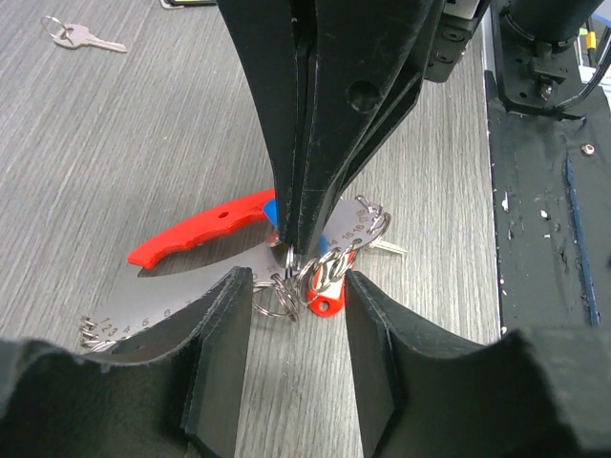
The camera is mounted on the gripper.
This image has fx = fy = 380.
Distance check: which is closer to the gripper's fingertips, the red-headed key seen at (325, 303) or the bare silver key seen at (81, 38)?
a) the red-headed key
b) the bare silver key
a
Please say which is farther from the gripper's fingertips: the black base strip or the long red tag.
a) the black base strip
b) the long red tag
a
